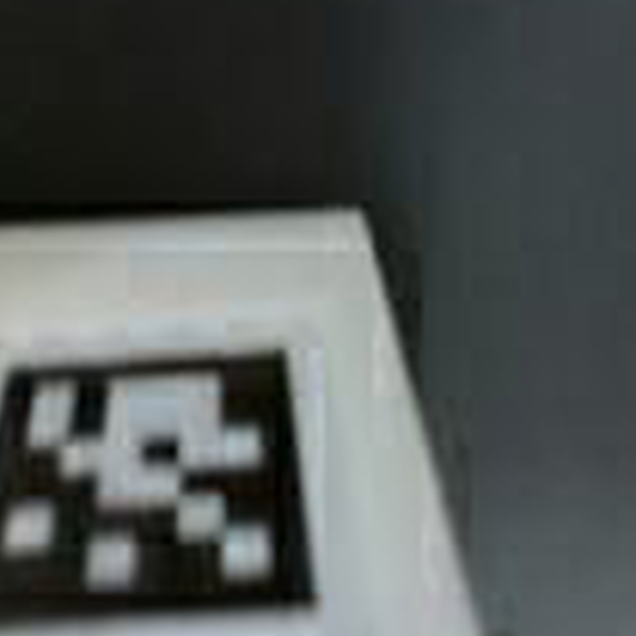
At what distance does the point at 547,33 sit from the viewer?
8.5cm

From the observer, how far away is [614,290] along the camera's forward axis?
91mm

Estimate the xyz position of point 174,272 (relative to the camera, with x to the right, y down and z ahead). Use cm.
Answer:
(-1.2, -0.2, 8.1)

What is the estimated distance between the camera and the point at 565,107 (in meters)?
0.09

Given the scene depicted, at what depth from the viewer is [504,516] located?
0.314ft

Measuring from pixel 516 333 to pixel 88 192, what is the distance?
40mm

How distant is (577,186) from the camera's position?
89mm

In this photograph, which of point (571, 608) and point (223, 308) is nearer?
point (223, 308)

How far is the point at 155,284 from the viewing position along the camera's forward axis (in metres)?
0.08

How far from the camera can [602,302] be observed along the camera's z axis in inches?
3.60

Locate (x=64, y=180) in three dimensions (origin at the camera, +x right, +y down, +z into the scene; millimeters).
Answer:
(-22, -7, 84)

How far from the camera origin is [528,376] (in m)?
0.09

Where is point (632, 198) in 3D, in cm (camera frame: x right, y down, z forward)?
(2.8, -0.6, 8.9)

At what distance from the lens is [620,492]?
96mm

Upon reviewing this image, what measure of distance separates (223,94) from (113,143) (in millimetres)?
10

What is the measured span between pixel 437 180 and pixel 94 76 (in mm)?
31

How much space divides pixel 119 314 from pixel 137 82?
0.042ft
